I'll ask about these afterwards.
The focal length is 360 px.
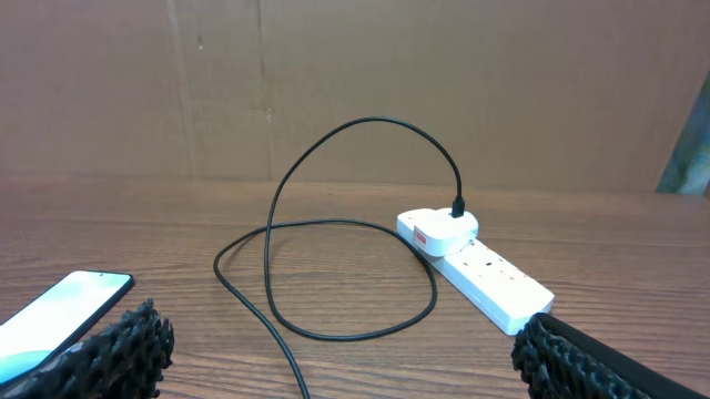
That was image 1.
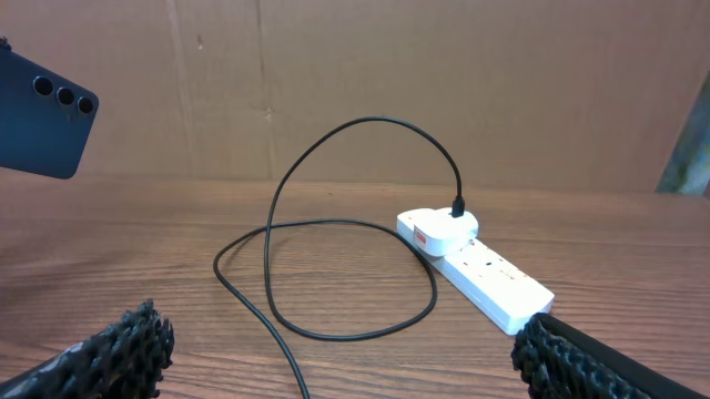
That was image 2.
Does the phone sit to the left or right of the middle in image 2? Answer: left
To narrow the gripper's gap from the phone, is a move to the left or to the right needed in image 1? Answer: left
